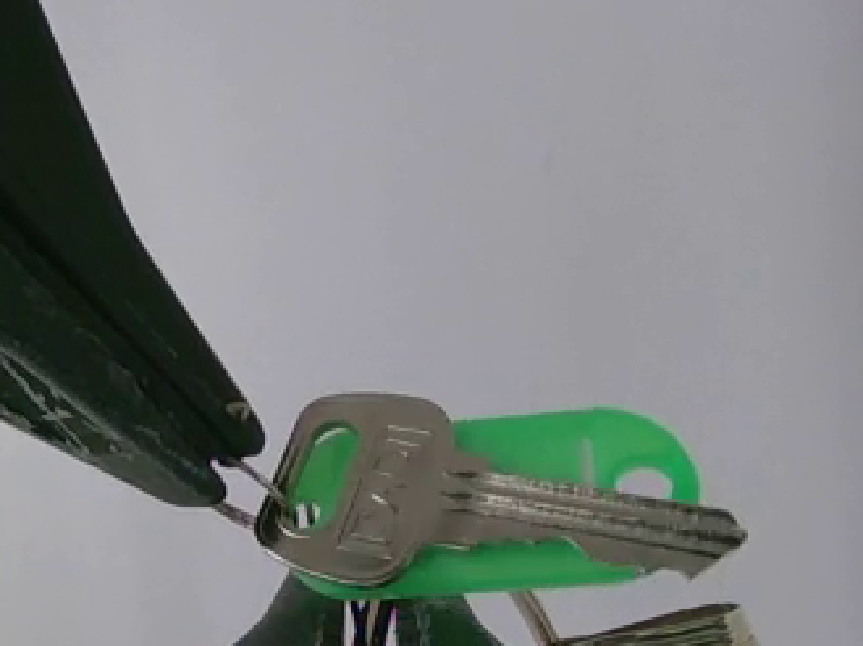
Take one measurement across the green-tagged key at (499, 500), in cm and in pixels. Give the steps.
Physical span ≈ 1.9 cm
Edges: (499, 418), (499, 589)
Span in the image = 589 − 418 = 171 px
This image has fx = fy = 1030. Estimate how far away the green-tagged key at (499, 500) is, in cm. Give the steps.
Distance from the camera = focal length × physical span / span in the image = 1030 × 1.9 / 171 = 11.4 cm
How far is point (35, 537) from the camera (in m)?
0.747
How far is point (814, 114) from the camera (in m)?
0.661
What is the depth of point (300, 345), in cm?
72.5
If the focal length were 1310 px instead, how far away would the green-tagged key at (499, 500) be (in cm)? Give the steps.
Distance from the camera = focal length × physical span / span in the image = 1310 × 1.9 / 171 = 14.6 cm
